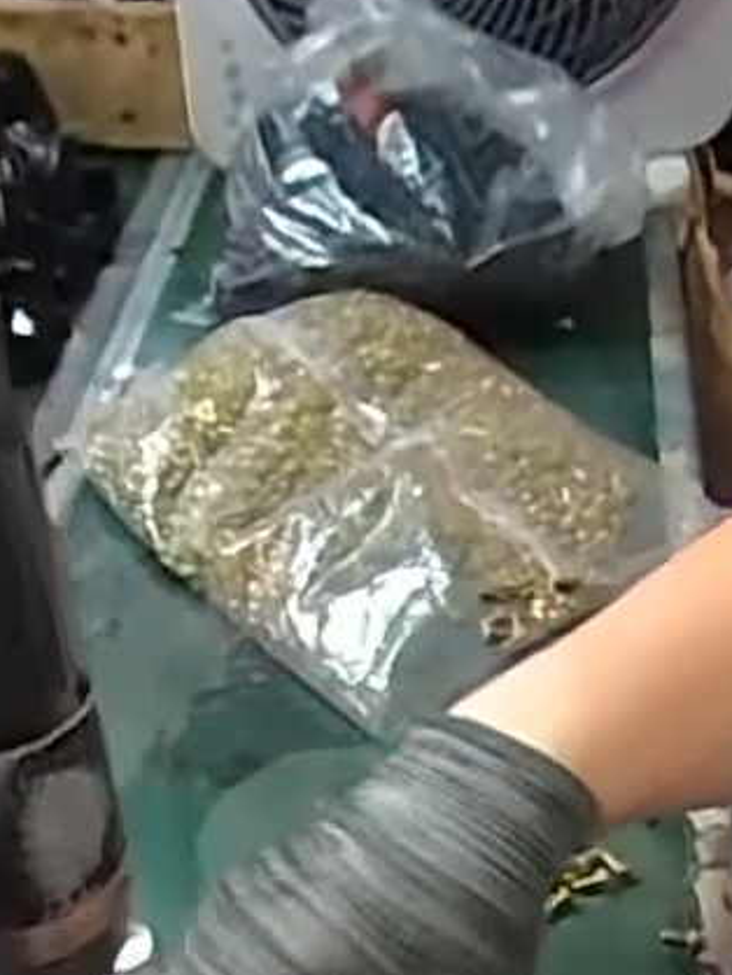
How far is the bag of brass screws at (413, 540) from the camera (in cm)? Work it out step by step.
Opposite edges: (203, 338), (562, 633)
Physical size: about 20.8 cm
Size in pixels = sqrt((562 - 203)^2 + (633 - 338)^2) = 465 px
Focal length: about 1400 px
Distance = focal length * physical size / size in pixels = 1400 * 20.8 / 465 = 62.6 cm
